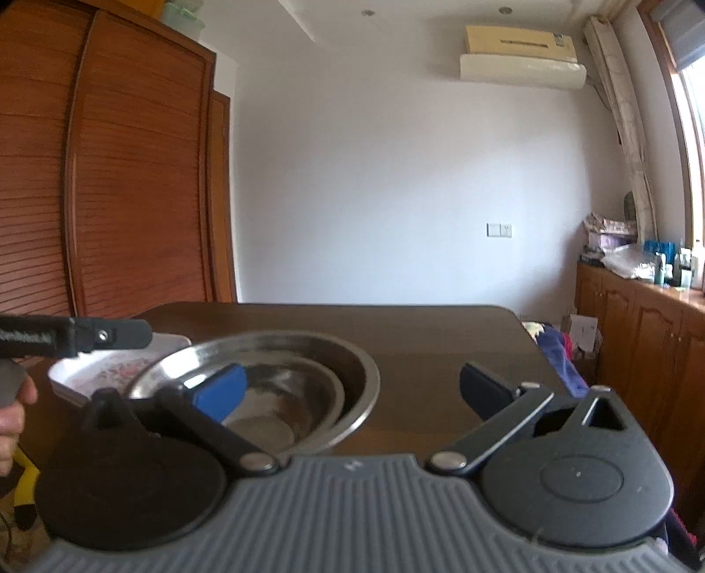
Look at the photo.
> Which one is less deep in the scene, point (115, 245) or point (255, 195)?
point (115, 245)
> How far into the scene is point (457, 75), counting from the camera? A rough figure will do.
6 feet
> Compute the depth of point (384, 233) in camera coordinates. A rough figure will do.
7 feet
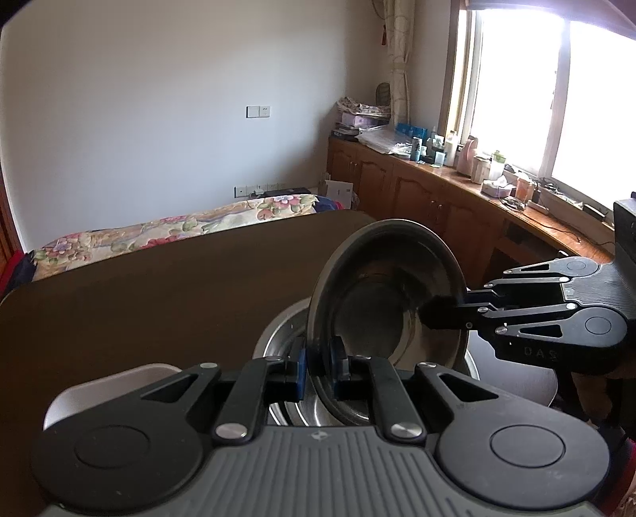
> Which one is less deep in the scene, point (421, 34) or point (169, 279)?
point (169, 279)
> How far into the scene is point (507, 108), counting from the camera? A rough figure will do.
4 feet
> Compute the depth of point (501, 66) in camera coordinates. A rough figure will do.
4 feet
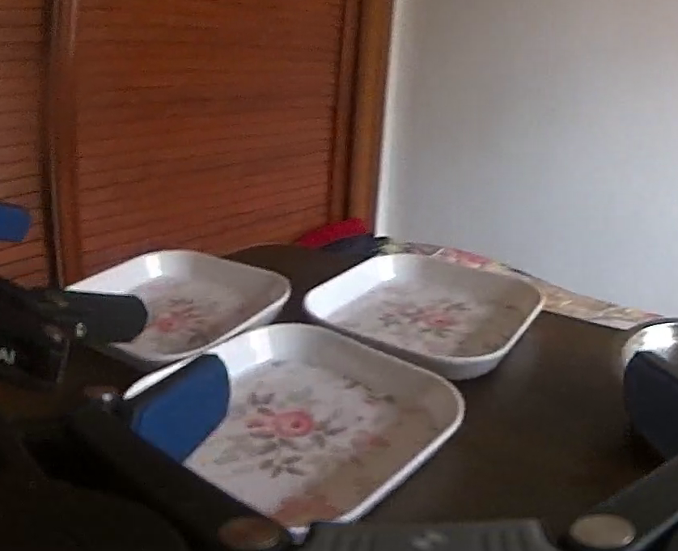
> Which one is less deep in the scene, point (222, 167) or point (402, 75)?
point (222, 167)
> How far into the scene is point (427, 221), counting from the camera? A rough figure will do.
8 feet
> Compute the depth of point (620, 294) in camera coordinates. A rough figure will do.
6 feet
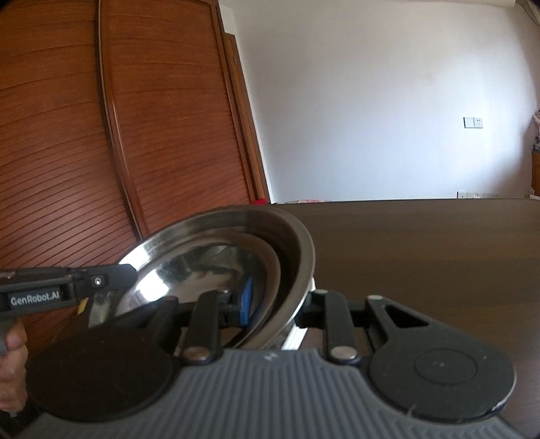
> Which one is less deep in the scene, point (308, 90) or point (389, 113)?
point (389, 113)
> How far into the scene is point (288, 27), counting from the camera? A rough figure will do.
5 feet
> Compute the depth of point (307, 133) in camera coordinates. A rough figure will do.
7 feet
